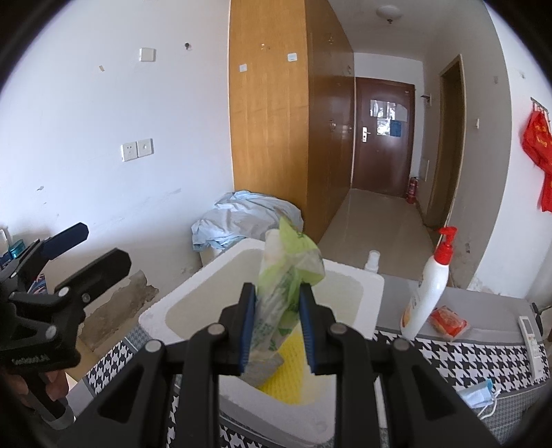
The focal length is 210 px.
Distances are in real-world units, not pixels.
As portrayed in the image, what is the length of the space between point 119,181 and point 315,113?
1.230 m

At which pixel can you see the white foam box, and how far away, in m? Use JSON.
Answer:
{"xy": [155, 314], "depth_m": 0.156}

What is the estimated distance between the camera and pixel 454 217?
138.7 centimetres

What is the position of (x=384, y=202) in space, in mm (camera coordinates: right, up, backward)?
(1694, 506, -2986)

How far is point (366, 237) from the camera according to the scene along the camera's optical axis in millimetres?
2074

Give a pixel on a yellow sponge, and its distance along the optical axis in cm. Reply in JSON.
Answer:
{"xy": [289, 364], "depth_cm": 21.4}

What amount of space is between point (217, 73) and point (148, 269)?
1324 mm

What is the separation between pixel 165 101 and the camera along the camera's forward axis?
0.850 m

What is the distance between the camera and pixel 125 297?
889mm

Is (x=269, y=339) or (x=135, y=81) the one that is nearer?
(x=269, y=339)

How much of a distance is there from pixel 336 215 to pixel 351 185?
1.321 metres

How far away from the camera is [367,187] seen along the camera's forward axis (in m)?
3.452

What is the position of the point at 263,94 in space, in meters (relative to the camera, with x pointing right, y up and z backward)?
(-0.082, 0.913, -1.158)

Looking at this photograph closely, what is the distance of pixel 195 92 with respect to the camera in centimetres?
99.7

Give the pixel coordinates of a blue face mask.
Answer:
(481, 394)

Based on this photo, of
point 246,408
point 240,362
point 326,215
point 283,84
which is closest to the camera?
point 240,362

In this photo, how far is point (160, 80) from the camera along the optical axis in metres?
0.765

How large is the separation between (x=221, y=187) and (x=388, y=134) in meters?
2.971

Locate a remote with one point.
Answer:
[532,339]

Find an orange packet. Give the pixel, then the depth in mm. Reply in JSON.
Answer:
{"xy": [448, 322], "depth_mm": 266}

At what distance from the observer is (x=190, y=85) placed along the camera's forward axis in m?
0.949

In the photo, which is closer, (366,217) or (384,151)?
(366,217)
